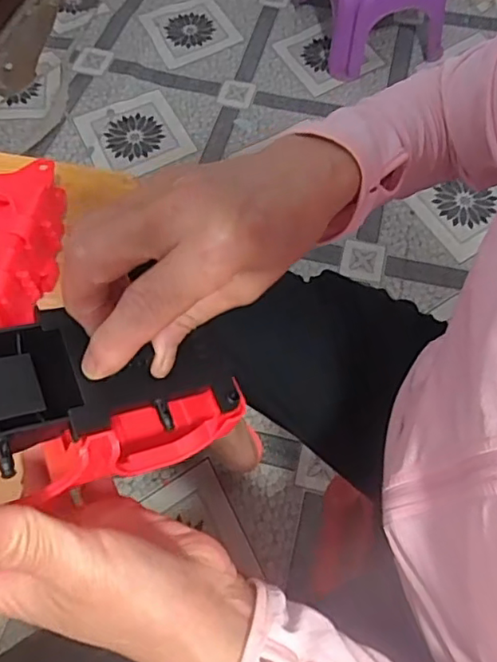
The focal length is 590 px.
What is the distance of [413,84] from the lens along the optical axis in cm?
37.5

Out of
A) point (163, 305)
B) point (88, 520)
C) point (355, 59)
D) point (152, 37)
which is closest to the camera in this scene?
point (163, 305)

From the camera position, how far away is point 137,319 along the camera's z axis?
0.744ft

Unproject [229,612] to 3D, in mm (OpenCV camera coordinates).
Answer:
(-7, 114, 252)

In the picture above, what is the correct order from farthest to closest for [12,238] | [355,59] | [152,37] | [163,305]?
[152,37], [355,59], [12,238], [163,305]

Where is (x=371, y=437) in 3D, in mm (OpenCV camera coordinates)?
(127, 109, 618)

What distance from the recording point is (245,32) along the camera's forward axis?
151.1 cm

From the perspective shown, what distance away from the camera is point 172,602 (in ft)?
0.76

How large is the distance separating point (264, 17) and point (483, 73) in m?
1.40

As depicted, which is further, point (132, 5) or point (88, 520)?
point (132, 5)

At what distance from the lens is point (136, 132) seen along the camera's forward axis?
1335mm

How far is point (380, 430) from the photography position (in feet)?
2.02

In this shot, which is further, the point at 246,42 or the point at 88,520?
the point at 246,42

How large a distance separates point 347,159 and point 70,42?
1424mm

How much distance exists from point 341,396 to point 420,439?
0.816ft

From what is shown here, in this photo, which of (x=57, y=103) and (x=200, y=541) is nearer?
(x=200, y=541)

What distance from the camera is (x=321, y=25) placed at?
149.2cm

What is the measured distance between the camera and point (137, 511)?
28.9 cm

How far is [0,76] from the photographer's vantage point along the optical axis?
138.9 centimetres

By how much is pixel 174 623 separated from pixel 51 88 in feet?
4.63

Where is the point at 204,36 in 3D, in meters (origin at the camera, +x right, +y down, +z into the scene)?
(-0.116, -0.779, 1.502)

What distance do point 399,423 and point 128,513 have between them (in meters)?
0.25

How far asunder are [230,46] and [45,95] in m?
0.49
